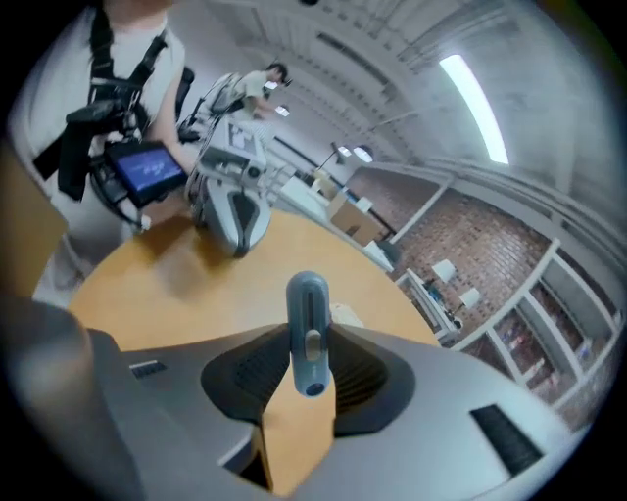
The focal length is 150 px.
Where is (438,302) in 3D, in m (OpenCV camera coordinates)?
(1.279, 0.549, 1.176)

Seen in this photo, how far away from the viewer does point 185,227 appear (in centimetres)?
19.7

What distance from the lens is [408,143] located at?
2743 millimetres

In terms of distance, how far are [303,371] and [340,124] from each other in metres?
5.75

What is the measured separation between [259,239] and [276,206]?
1.625 feet

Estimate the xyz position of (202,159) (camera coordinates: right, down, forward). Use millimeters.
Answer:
(-137, -112, 144)

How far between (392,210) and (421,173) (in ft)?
3.71

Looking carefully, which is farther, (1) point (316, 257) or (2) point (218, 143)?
(1) point (316, 257)

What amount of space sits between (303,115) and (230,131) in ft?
18.31

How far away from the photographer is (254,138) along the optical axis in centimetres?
19.2

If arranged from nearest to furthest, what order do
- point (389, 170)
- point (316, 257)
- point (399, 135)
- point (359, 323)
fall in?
point (359, 323) < point (316, 257) < point (399, 135) < point (389, 170)

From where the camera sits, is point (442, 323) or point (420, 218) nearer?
point (442, 323)

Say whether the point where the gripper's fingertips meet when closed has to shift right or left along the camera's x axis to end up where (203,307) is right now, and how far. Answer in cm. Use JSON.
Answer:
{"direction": "left", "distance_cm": 11.6}

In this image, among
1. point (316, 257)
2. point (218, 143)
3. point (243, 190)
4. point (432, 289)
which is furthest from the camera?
point (432, 289)

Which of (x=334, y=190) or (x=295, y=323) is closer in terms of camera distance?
(x=295, y=323)

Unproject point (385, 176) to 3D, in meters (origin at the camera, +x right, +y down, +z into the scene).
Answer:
(2.214, -2.165, 3.920)

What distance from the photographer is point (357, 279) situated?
437 millimetres

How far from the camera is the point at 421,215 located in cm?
236.9

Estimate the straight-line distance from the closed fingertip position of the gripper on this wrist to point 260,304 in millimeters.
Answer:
108

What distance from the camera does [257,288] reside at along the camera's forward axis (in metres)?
0.21

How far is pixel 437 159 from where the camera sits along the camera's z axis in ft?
6.87

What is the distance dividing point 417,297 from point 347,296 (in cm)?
143.9

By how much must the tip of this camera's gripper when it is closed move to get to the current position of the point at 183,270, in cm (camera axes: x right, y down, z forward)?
(-15.6, -2.5, 4.6)

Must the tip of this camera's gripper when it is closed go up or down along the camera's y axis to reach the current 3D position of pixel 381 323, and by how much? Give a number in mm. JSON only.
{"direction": "down", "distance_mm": 135}

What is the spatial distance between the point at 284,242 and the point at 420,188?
138.17 inches

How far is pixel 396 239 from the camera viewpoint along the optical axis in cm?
269.5

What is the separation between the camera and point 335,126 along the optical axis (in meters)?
4.01
